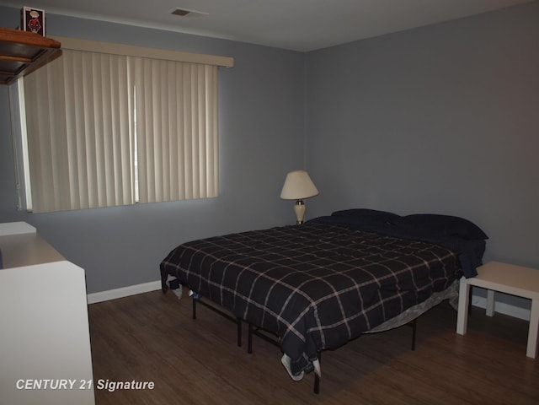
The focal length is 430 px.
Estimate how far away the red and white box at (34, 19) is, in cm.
214.8
